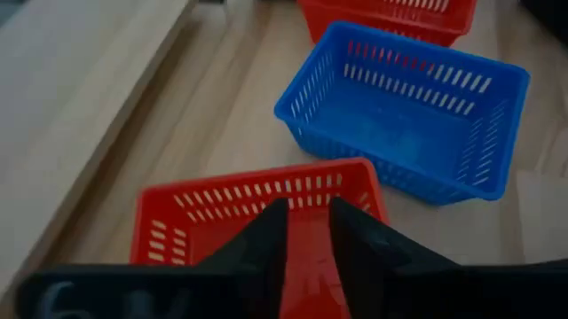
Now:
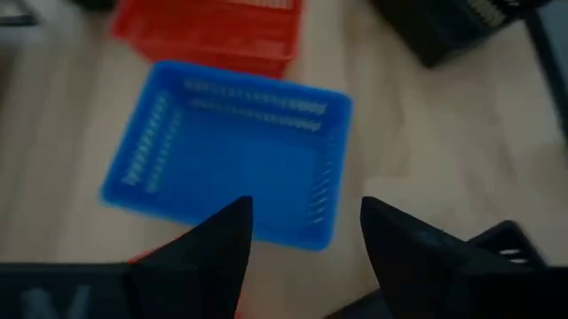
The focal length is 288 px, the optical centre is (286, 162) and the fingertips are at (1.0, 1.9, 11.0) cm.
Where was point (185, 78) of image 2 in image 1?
[355, 40]
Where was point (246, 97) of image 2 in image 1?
[408, 67]
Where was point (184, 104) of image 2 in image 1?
[339, 69]
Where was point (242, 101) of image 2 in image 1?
[403, 71]
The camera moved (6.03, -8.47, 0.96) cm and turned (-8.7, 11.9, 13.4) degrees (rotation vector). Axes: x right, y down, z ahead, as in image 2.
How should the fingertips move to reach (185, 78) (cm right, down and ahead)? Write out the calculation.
Same point in image 1: (355, 40)
Lens distortion: small
Corrected for the turn = (355, 40) rotated by (8.7, -11.9, -13.4) degrees = (260, -19)
Parallax in y = -19 - 78 = -97 px
Pixels from centre = -19 - 162 = -181 px
Depth = (focal length * move down - pixels from centre * move ahead) / parallax = (288 * (-8.47) - (-181) * 0.96) / (-97) = (-2439.36 - (-173.76)) / (-97) = -2265.6 / (-97) = 23.4 cm
Right of the camera = (x - centre x) * depth / focal length = (185 - 286) * 23.4 / 288 = -8.2 cm
Down from the camera = (y - centre y) * depth / focal length = (78 - 162) * 23.4 / 288 = -6.8 cm
Offset = (right, down, depth) - fingertips = (-8.2, -6.8, 23.4) - (1.0, 1.9, 11.0) = (-9.2, -8.7, 12.4) cm
Is that point where the fingertips would close? no
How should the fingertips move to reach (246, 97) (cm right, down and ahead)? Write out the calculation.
Same point in image 1: (408, 67)
Lens distortion: small
Corrected for the turn = (408, 67) rotated by (8.7, -11.9, -13.4) degrees = (318, 3)
Parallax in y = 3 - 97 = -94 px
Pixels from centre = 3 - 162 = -159 px
Depth = (focal length * move down - pixels from centre * move ahead) / parallax = (288 * (-8.47) - (-159) * 0.96) / (-94) = (-2439.36 - (-152.64)) / (-94) = -2286.72 / (-94) = 24.3 cm
Right of the camera = (x - centre x) * depth / focal length = (246 - 286) * 24.3 / 288 = -3.4 cm
Down from the camera = (y - centre y) * depth / focal length = (97 - 162) * 24.3 / 288 = -5.5 cm
Offset = (right, down, depth) - fingertips = (-3.4, -5.5, 24.3) - (1.0, 1.9, 11.0) = (-4.4, -7.4, 13.3) cm
Is that point where the fingertips would close? no
